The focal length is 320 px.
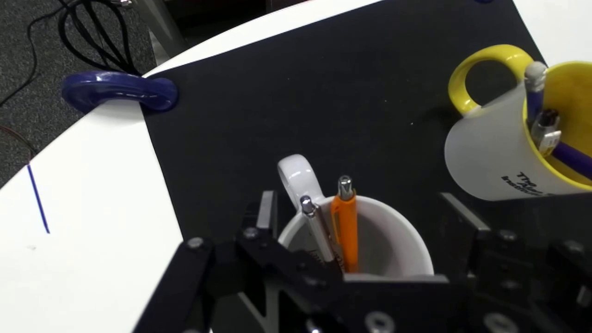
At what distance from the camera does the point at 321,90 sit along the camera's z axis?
0.957ft

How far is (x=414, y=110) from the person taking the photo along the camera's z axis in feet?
0.954

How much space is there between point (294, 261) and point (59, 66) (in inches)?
49.91

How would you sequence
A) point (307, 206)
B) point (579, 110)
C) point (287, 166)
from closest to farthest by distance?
1. point (307, 206)
2. point (287, 166)
3. point (579, 110)

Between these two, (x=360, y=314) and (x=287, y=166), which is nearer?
(x=360, y=314)

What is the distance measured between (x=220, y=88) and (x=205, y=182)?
8.7 centimetres

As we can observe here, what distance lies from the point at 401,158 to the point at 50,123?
1146 mm

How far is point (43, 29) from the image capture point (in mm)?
1064

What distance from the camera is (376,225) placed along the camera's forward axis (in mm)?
195

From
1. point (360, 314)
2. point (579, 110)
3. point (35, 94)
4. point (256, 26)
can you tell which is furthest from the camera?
point (35, 94)

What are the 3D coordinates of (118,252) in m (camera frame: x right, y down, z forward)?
(-0.143, 0.072, 0.263)

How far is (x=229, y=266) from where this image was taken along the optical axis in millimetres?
110

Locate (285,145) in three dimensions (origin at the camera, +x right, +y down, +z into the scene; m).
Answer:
(-0.005, -0.018, 0.281)

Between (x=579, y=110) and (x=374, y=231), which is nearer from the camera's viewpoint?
(x=374, y=231)

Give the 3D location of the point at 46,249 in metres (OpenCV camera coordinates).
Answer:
(-0.202, 0.069, 0.262)

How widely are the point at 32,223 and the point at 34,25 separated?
115.4 centimetres

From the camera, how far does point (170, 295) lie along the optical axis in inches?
3.37

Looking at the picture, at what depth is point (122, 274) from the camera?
10.23 inches

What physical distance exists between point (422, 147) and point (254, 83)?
16.4 cm

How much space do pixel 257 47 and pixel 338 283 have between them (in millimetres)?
258

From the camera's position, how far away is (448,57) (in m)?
0.301

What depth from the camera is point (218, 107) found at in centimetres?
28.6

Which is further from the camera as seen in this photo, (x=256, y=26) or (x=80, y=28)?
(x=80, y=28)
